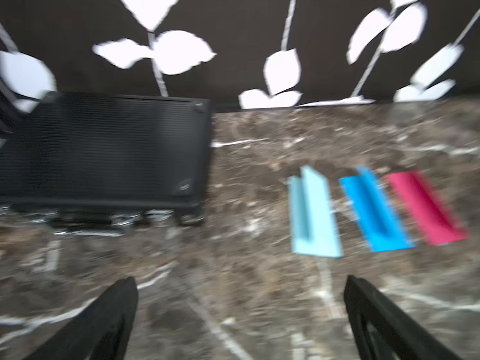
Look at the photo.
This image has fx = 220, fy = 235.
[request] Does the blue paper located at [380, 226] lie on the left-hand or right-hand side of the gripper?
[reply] right
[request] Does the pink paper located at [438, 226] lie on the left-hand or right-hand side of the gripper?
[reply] right
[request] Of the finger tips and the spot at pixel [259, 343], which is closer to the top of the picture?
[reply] the finger tips
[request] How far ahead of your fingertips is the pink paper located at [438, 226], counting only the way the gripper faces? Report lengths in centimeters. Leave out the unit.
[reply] 19.3
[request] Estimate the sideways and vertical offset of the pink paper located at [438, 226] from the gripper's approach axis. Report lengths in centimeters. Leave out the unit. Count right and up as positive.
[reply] (30.2, -13.9)
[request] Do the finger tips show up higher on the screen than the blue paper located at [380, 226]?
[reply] no
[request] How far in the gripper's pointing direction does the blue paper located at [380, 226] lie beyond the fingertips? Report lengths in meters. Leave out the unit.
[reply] 0.188
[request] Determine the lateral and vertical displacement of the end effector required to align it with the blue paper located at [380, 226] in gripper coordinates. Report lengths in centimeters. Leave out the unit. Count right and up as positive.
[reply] (20.9, -13.5)
